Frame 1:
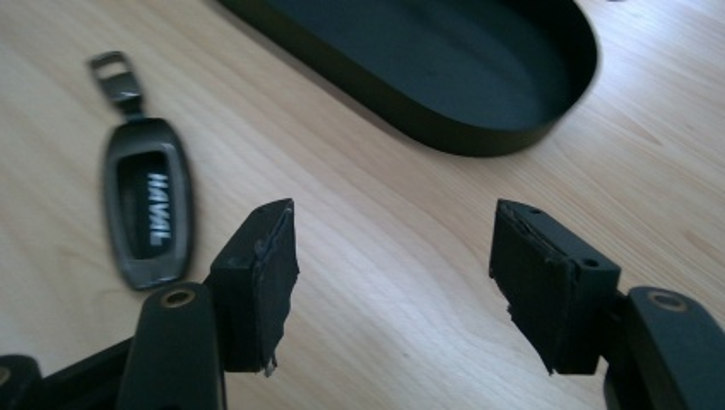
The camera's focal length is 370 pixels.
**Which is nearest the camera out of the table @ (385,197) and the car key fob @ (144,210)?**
The car key fob is the nearer one.

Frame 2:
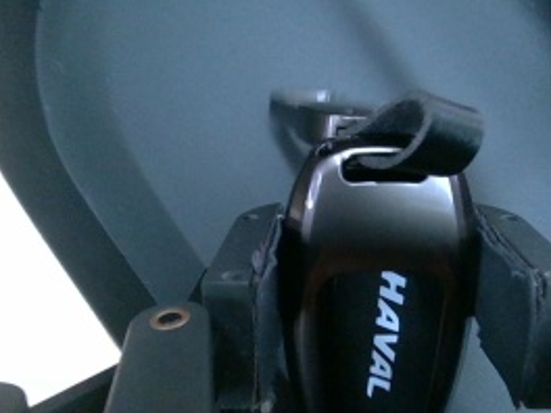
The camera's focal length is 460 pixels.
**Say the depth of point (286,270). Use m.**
Around 0.085 meters.

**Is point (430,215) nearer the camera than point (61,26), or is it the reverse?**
The closer one is point (430,215).

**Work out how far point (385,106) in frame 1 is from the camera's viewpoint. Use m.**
0.216 meters from the camera.

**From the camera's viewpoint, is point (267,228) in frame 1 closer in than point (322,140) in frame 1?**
yes

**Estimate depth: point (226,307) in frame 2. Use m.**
0.070 meters, roughly.

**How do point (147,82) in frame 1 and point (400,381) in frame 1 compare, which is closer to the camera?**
Point (400,381) in frame 1 is nearer.

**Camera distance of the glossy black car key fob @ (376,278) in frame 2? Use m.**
Around 0.079 meters.

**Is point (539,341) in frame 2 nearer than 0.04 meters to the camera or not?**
no

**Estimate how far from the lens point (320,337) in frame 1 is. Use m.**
I'd estimate 0.172 meters.

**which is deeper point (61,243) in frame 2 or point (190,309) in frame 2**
Point (61,243) in frame 2 is deeper.

